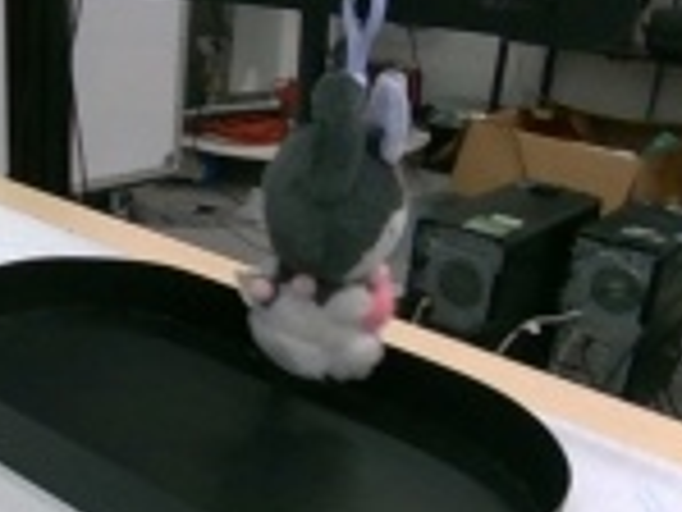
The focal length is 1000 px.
the spot at column 52, row 235 distance to camera = 626mm
farther object (the spot at column 16, row 153 | the spot at column 185, row 363) = the spot at column 16, row 153
the spot at column 121, row 249 vs the spot at column 524, row 235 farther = the spot at column 524, row 235
closer to camera (the spot at column 505, row 125 vs the spot at column 148, row 240) = the spot at column 148, row 240
